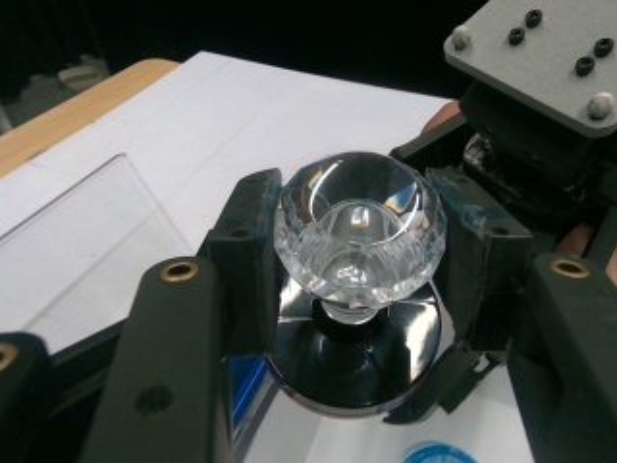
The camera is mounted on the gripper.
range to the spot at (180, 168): 389 millimeters
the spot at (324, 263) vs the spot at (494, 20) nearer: the spot at (324, 263)
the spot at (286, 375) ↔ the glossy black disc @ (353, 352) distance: 18 millimeters
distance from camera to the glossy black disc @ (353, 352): 107 millimeters
